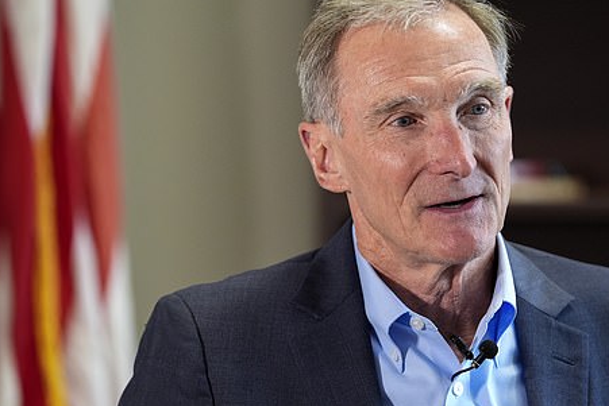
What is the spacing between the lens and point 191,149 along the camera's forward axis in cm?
617

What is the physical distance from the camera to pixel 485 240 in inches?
120

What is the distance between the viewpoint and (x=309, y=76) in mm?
3305

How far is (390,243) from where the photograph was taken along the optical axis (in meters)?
3.23

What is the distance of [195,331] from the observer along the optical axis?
3273 mm

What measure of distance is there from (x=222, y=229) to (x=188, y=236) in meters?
0.09

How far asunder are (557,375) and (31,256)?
7.19ft

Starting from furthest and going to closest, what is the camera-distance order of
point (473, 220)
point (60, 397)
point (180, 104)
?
point (180, 104) → point (60, 397) → point (473, 220)

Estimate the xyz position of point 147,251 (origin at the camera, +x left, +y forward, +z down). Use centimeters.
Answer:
(41, 620, 13)

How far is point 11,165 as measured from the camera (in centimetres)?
519

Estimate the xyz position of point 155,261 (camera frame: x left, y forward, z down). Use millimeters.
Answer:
(391, 6197, 153)

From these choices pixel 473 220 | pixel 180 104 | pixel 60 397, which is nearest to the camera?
pixel 473 220

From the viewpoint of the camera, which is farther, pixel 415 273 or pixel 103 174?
pixel 103 174

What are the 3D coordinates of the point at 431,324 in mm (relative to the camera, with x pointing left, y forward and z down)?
(-173, 3197, 165)

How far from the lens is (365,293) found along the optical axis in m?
3.33

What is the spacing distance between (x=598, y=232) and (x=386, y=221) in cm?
320

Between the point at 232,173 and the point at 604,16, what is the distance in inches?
42.1

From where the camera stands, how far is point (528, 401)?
318 centimetres

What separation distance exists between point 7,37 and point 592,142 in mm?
1759

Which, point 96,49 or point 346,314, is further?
point 96,49

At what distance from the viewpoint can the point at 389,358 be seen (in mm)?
3227

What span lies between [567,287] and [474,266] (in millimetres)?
251

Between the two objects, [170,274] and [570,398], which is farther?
[170,274]
